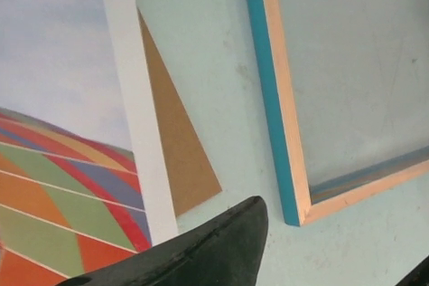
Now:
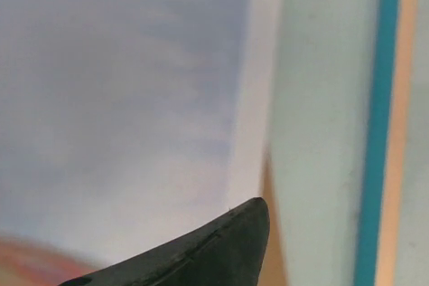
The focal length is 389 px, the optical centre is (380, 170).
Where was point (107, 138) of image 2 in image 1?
out of view
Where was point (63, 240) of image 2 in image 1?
out of view
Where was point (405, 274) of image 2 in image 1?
[304, 116]
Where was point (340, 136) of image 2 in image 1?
[209, 0]
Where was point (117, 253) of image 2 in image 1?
[37, 113]
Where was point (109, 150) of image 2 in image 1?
out of view
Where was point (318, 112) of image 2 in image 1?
out of view
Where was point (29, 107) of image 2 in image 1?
out of view
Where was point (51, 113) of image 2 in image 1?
out of view
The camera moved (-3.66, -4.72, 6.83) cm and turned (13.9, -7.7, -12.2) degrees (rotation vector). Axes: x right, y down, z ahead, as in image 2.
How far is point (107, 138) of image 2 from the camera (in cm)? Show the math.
Match in image 1: out of view, so can't triangulate
Depth by eye ≈ 15.9 cm
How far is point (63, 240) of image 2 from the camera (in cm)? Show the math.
Match in image 1: out of view, so can't triangulate
Depth by eye ≈ 15.0 cm
